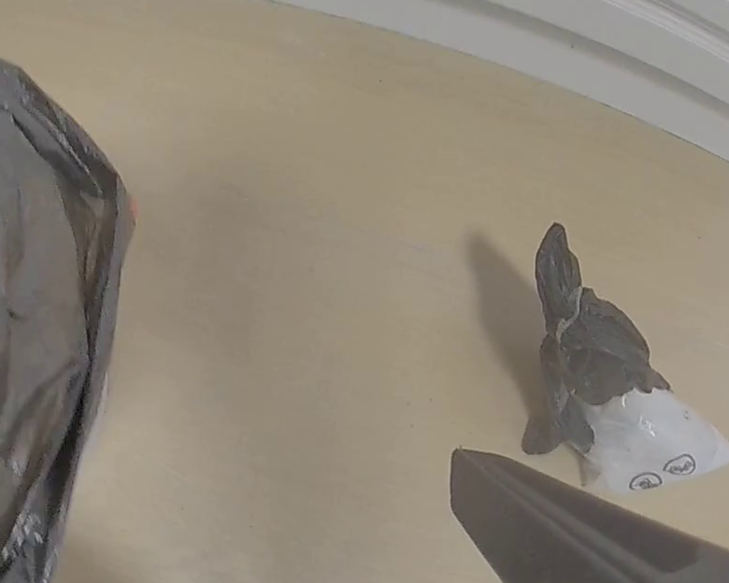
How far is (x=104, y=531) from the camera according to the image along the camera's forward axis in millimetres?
281

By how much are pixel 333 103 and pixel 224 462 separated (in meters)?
0.337

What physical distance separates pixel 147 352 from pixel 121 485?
97 mm

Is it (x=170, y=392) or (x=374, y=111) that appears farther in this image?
(x=374, y=111)

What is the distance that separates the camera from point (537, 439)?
0.376 metres

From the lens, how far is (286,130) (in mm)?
430

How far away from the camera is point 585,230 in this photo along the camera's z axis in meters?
0.473

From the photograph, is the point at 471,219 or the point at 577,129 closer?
the point at 471,219

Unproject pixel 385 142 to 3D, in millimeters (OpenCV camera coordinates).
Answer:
(23, -138, 451)

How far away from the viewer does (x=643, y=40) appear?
44.8 centimetres

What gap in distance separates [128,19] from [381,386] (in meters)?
0.458

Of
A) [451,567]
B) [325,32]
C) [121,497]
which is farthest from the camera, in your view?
[325,32]

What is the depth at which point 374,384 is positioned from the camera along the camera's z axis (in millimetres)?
368

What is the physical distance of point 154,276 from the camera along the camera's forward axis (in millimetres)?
352

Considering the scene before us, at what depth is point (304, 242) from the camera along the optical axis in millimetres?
395

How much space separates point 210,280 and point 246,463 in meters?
0.140

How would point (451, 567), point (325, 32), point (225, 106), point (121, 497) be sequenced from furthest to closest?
1. point (325, 32)
2. point (225, 106)
3. point (451, 567)
4. point (121, 497)

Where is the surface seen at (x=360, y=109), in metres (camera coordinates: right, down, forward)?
(0.001, -0.175, 0.459)

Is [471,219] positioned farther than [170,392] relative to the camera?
Yes

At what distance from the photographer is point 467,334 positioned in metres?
0.402

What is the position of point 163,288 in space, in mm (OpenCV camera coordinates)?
(-152, 0, 351)

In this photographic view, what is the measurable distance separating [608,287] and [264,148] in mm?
343

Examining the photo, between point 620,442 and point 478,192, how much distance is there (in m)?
0.240
